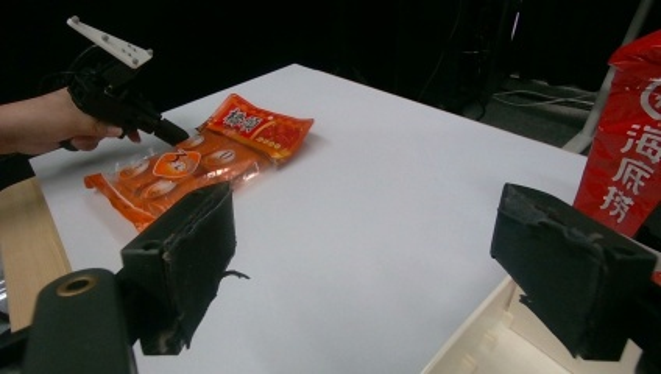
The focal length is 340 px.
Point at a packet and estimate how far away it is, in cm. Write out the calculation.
Location: (248, 137)
Edges: (116, 208), (283, 114)
Apparent size = √((283 − 116)² + (208 − 114)²) = 192 px
True size ≈ 24.0 cm
Depth = focal length × true size / apparent size = 340 × 24.0 / 192 = 42.5 cm
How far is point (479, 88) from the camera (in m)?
1.771
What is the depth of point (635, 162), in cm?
18.1
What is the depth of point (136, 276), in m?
0.063
